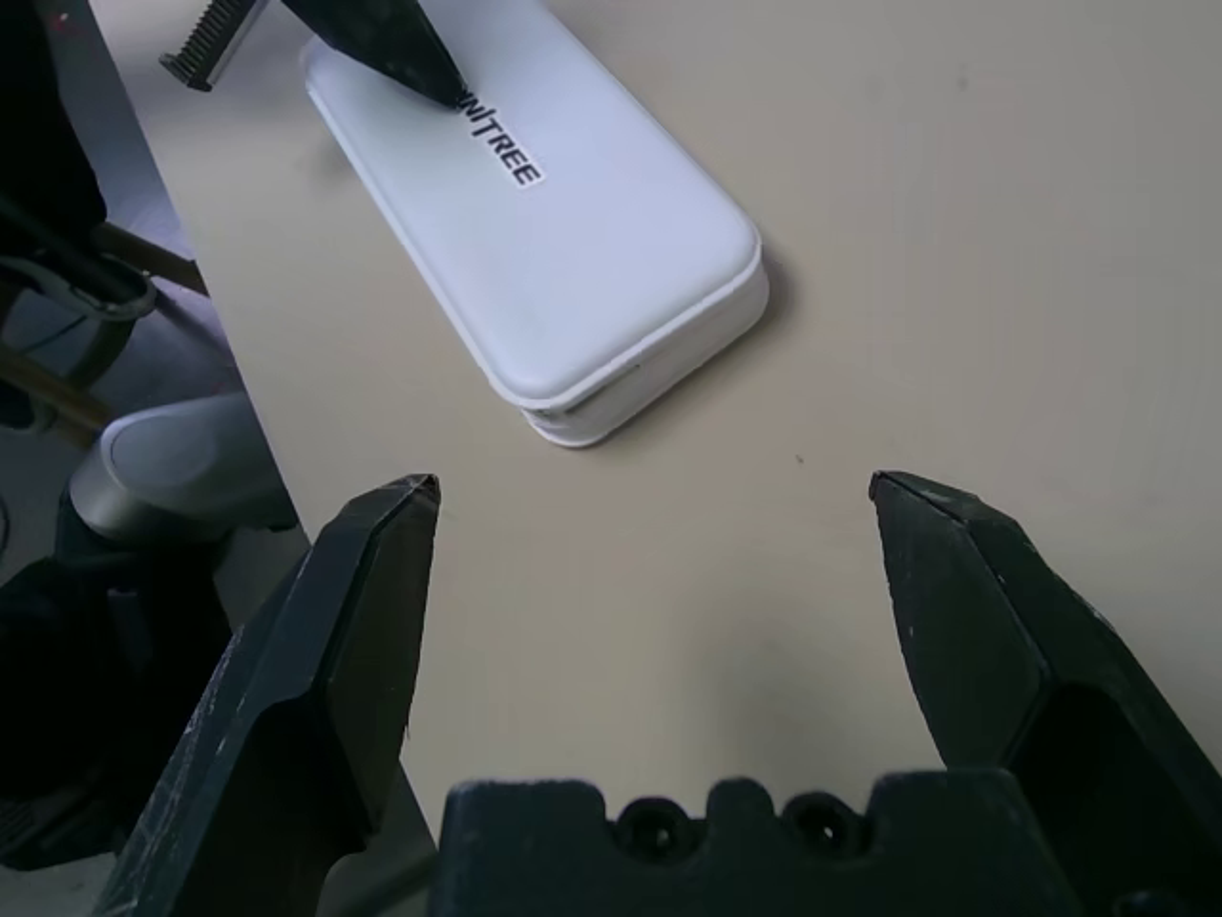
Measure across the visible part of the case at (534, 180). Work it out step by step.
Real span ≈ 8.8 cm
Edge pixels: (418, 268), (638, 103)
Span in pixels = sqrt((638 - 418)^2 + (268 - 103)^2) = 275 px
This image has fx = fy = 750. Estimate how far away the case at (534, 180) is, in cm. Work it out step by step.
Depth = focal length * real span / span in pixels = 750 * 8.8 / 275 = 24.0 cm
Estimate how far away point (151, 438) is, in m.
0.44
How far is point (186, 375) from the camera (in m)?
1.27
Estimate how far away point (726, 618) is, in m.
0.20
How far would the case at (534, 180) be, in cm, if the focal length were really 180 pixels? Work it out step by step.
Depth = focal length * real span / span in pixels = 180 * 8.8 / 275 = 5.8 cm
